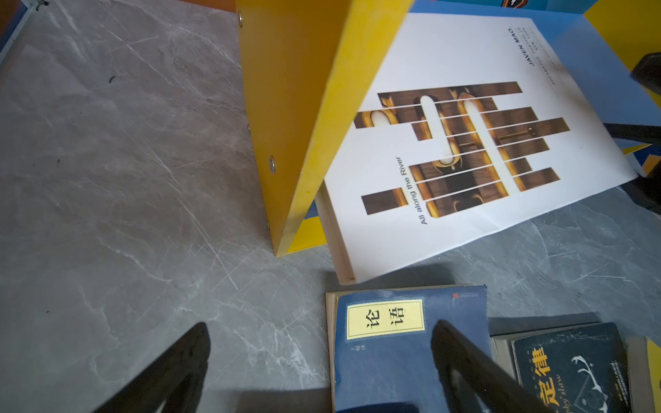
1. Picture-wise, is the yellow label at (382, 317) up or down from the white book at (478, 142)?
down
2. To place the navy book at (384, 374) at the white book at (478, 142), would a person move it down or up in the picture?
up
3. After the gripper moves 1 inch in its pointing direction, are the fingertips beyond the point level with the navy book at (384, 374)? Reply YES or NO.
NO
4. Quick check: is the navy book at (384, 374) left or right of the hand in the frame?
right
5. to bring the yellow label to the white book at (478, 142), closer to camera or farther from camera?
closer
